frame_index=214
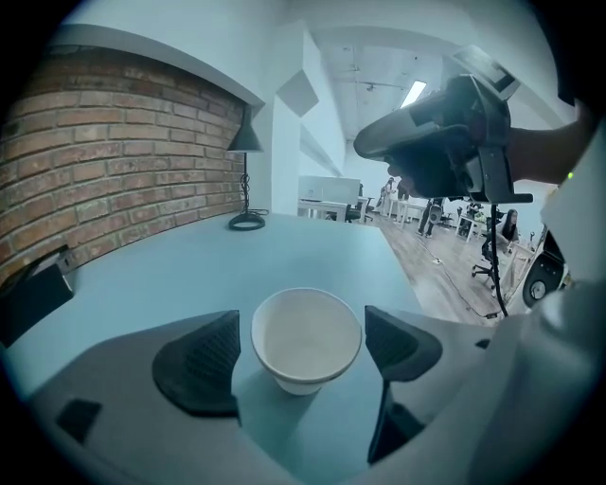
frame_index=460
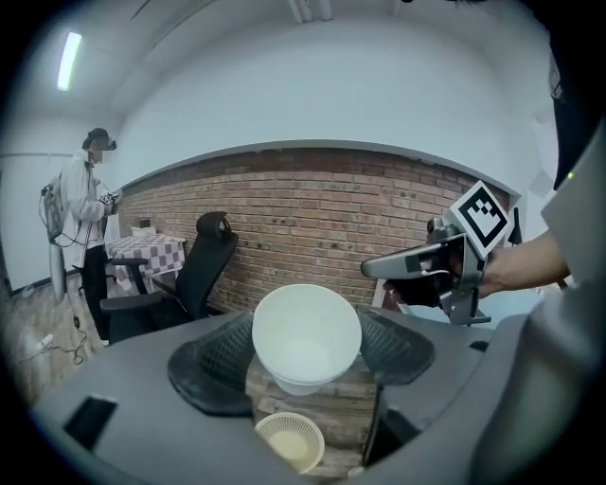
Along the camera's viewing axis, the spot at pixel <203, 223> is 0.80 m out.
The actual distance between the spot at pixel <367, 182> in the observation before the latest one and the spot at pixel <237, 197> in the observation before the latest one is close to 4.97 m.
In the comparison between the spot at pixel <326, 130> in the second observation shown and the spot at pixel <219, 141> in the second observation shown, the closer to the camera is the spot at pixel <326, 130> in the second observation shown.
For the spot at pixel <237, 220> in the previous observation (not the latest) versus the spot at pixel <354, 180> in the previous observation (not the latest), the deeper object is the spot at pixel <354, 180> in the previous observation (not the latest).
